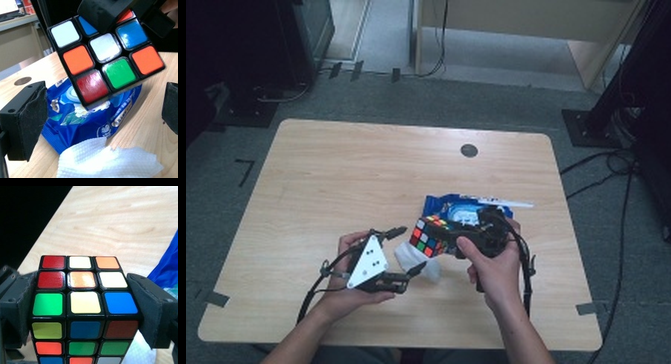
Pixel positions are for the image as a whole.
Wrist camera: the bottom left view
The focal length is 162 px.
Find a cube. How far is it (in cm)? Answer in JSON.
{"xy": [83, 308], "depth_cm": 7.9}
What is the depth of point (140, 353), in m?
0.177
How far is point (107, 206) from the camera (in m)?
0.380
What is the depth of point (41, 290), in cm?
8.9
